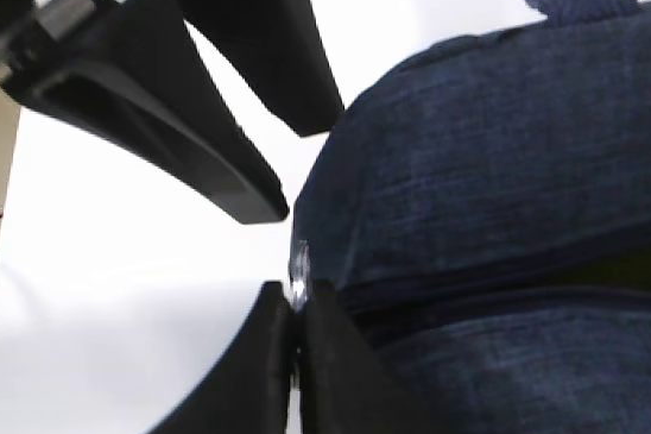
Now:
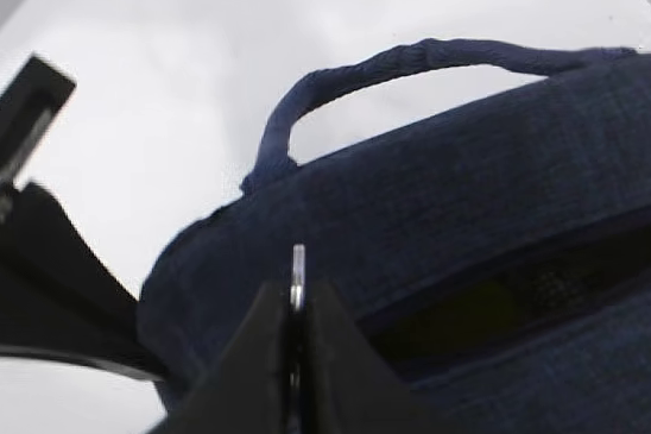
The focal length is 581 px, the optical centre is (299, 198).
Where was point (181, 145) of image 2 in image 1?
[361, 8]
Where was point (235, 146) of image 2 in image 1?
[421, 26]
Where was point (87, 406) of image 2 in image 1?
[210, 243]
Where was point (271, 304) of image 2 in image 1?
on the gripper
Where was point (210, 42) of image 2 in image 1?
out of view
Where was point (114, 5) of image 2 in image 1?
out of view
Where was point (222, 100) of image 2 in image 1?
out of view
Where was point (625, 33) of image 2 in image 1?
out of view
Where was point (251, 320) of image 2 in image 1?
on the gripper
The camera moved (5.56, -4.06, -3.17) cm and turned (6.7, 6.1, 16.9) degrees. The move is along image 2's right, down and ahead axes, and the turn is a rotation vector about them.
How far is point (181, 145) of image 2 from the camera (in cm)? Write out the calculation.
Same point in image 1: (361, 8)
Lens distortion: small
Corrected for the turn = (361, 8) rotated by (-6.7, -6.1, -16.9) degrees = (253, 80)
Disparity in x = 253 − 181 = 72 px
Pixels from centre = 253 − 299 = -46 px
Depth = (focal length × move right − pixels from centre × move ahead) ÷ disparity = (581 × 5.56 − (-46) × (-3.17)) ÷ 72 = (3230.36 − 145.82) ÷ 72 = 3084.54 ÷ 72 = 42.8 cm
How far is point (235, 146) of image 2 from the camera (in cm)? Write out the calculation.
Same point in image 1: (421, 26)
Lens distortion: small
Corrected for the turn = (421, 26) rotated by (-6.7, -6.1, -16.9) degrees = (313, 81)
Disparity in x = 313 − 235 = 78 px
Pixels from centre = 313 − 299 = 14 px
Depth = (focal length × move right − pixels from centre × move ahead) ÷ disparity = (581 × 5.56 − 14 × (-3.17)) ÷ 78 = (3230.36 − (-44.38)) ÷ 78 = 3274.74 ÷ 78 = 42.0 cm
